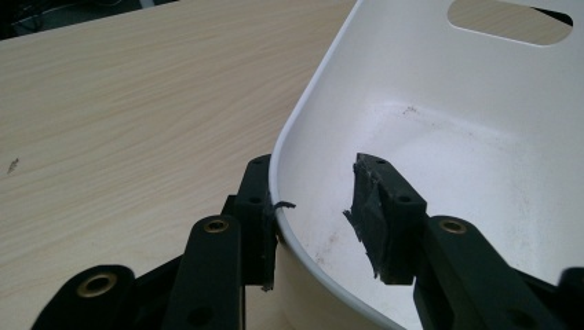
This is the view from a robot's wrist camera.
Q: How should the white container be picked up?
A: Grip it firmly by its rim or by the cut-out handle, keeping it level.
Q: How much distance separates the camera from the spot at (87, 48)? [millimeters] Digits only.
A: 357
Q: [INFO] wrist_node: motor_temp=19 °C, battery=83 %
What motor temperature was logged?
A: The logged motor temperature was 19 °C.
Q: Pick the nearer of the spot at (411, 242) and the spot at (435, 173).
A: spot at (411, 242)
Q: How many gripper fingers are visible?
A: Two fingers
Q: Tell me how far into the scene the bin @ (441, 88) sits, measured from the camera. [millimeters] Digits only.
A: 280
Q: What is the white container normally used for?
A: Holding or storing things
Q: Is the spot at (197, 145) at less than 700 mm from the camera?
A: yes
